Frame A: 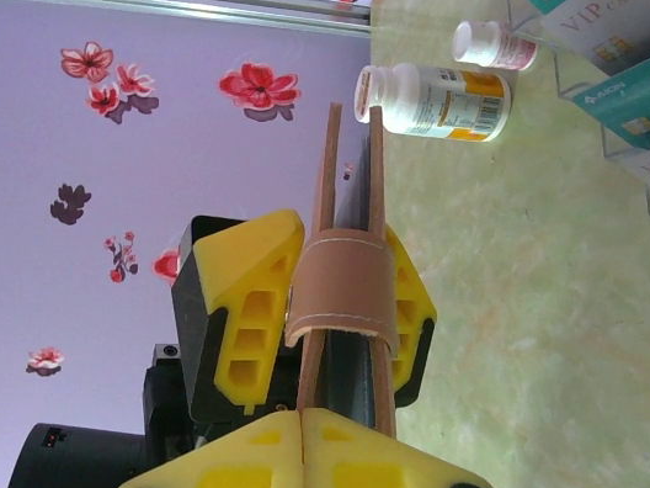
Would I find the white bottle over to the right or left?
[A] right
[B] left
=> A
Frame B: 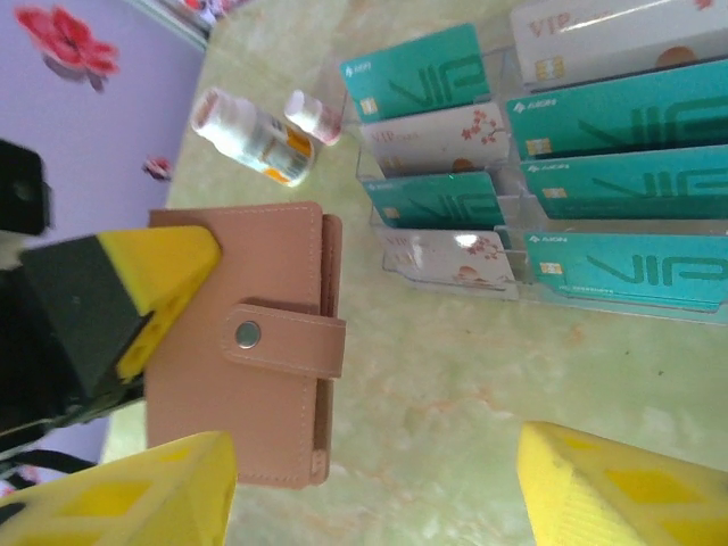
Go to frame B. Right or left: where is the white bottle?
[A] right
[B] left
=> B
